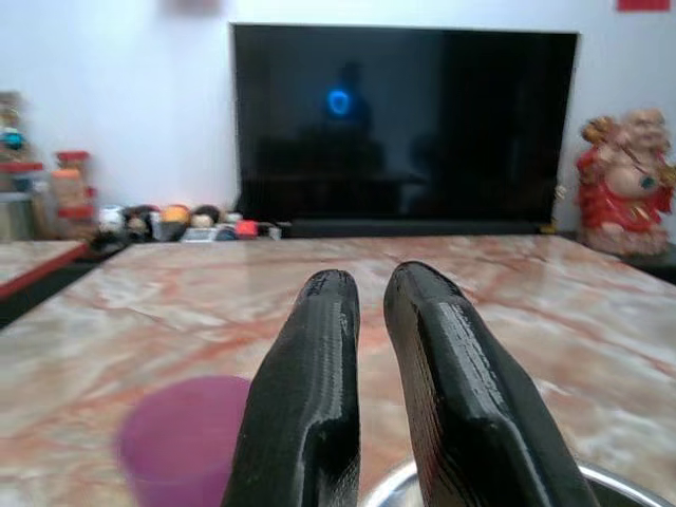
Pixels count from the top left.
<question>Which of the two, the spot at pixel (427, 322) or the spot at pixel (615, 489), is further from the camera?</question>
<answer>The spot at pixel (615, 489) is further away.</answer>
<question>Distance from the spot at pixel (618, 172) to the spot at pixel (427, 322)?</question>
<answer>Around 59.5 inches, point to point.</answer>
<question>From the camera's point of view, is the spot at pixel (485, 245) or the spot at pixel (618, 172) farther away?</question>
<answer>Probably the spot at pixel (618, 172).</answer>
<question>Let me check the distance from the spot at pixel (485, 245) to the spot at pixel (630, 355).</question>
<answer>That's roughly 15.9 inches.</answer>
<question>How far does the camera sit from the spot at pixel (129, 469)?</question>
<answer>Roughly 7.1 inches from the viewpoint.</answer>
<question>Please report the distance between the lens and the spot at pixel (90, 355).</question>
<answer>Roughly 16.7 inches from the viewpoint.</answer>
